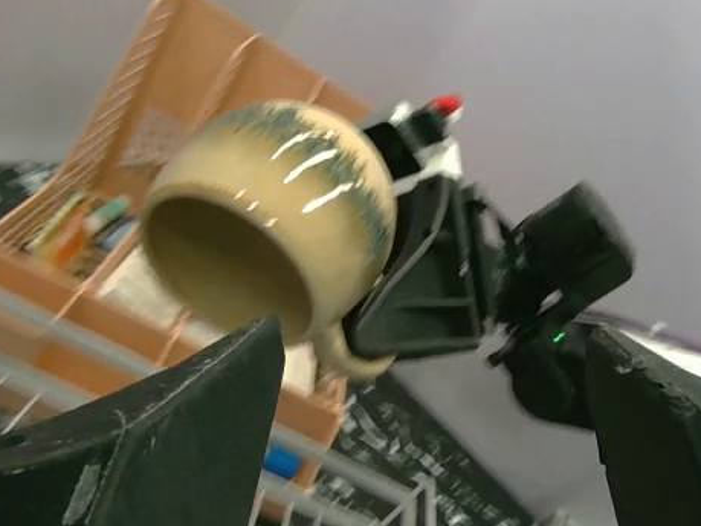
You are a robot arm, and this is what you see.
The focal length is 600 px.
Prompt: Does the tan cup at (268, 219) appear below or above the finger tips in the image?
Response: The tan cup at (268, 219) appears above the finger tips in the image.

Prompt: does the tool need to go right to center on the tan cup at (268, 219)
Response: no

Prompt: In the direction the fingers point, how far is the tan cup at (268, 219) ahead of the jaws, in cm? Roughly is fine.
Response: Roughly 6 centimeters ahead of the tips.

